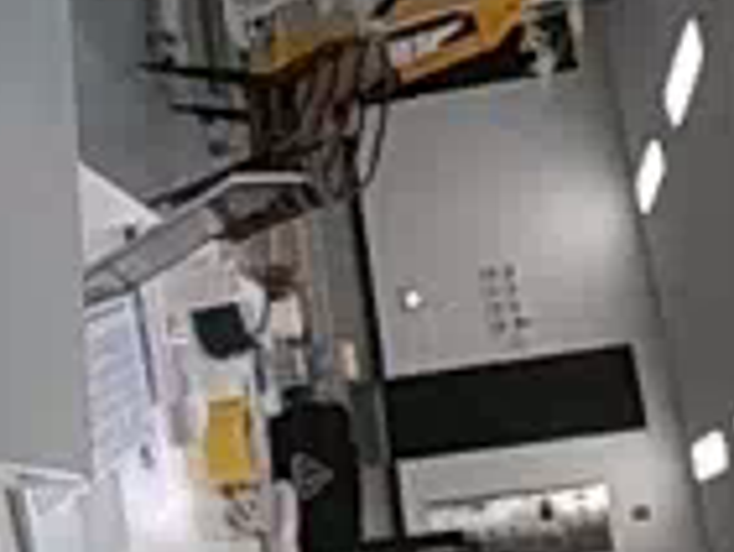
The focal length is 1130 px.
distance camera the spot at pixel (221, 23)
The depth is 528.9 cm.
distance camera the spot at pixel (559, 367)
The depth is 819.4 cm.
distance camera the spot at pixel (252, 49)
The depth is 569.8 cm.
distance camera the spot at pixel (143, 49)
The depth is 411.9 cm.
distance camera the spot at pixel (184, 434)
The depth is 132.7 cm.
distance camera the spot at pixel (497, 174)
The depth is 825.6 cm.
